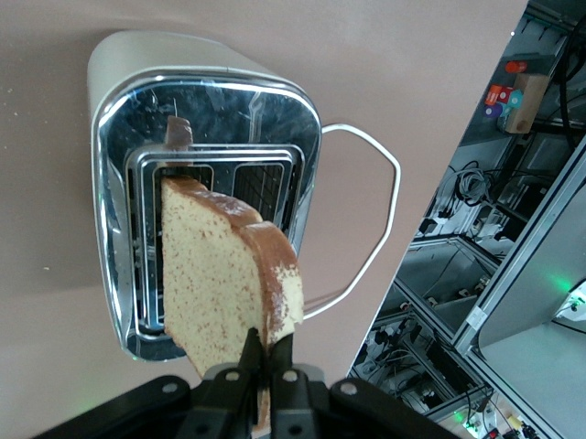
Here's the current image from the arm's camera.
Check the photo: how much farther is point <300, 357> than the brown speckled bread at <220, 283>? 58.3 cm
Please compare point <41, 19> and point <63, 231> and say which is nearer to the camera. point <41, 19>
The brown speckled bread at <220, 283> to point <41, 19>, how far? 28.5 cm
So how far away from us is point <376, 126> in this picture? 52.0 cm
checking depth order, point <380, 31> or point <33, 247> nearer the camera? point <33, 247>
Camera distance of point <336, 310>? 73.1 cm
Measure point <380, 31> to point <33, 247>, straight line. 47.8 cm
